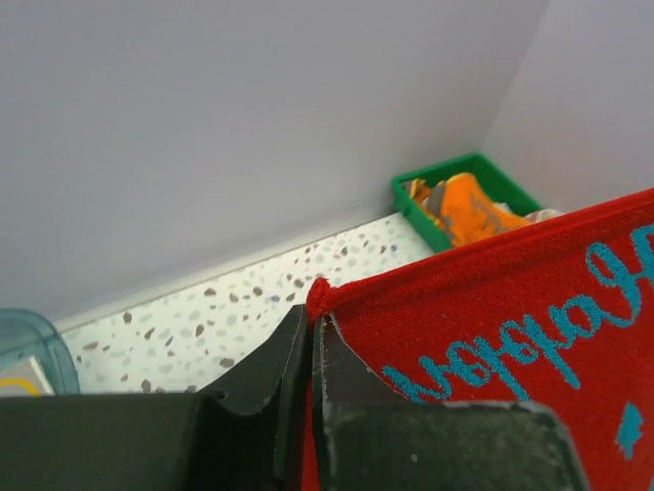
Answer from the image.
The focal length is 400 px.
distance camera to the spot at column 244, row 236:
70.0 centimetres.
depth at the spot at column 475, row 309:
16.7 centimetres.
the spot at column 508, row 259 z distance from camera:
16.9 centimetres.
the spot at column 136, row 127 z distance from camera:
46.2 centimetres.
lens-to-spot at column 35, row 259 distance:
52.0 centimetres.
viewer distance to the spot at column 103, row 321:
60.5 centimetres.
